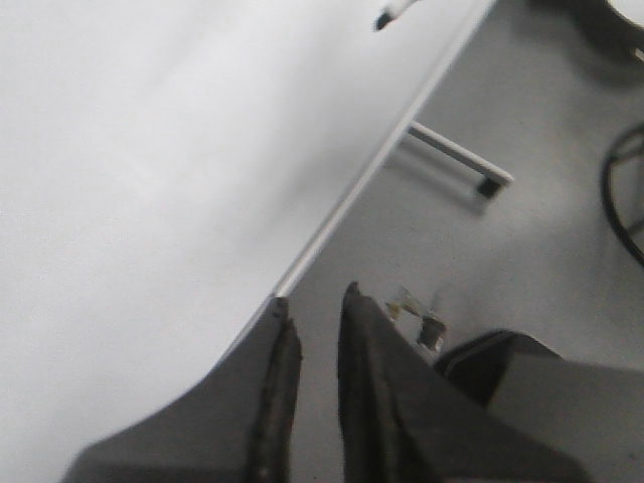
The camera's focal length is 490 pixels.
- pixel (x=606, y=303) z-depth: 110.9 cm.
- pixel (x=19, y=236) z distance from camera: 27.2 cm.
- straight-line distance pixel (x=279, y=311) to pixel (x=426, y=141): 121.0 cm.
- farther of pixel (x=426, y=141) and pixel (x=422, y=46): Pixel (x=426, y=141).
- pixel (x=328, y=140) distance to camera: 41.2 cm.
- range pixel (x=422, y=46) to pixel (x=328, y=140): 13.9 cm.
